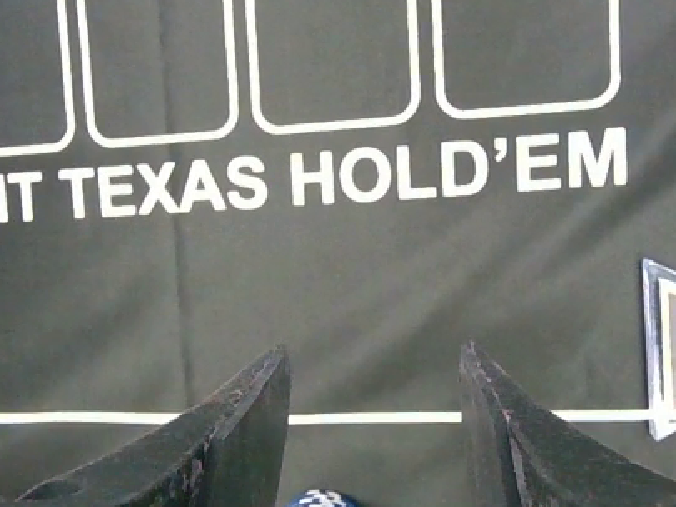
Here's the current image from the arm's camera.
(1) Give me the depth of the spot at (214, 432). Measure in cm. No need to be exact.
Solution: Around 10 cm
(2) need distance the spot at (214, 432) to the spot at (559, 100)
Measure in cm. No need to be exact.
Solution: Around 21 cm
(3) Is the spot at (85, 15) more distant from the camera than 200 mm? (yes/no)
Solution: Yes
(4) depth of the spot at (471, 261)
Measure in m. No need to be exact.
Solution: Around 0.27 m
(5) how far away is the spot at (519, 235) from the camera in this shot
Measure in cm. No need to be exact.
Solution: Around 26 cm
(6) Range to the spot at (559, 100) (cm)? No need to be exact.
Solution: Around 26 cm
